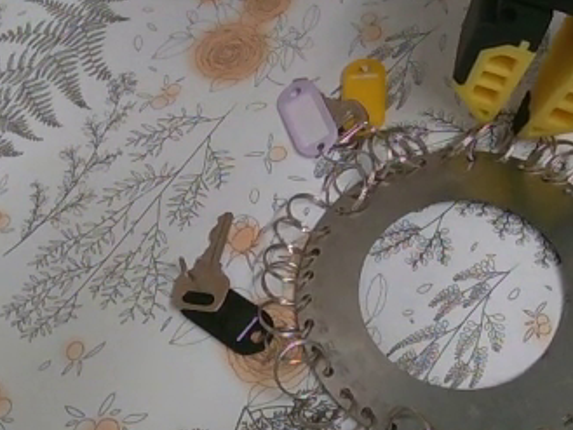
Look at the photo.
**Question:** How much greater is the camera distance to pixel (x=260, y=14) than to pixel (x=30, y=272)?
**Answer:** Approx. 6.4 centimetres.

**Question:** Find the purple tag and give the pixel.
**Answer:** (x=305, y=117)

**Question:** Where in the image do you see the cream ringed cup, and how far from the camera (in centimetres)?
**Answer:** Can't see any cream ringed cup.

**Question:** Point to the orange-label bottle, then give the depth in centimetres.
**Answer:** Orange-label bottle not found.

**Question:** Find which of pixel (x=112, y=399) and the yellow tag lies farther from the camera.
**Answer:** The yellow tag.

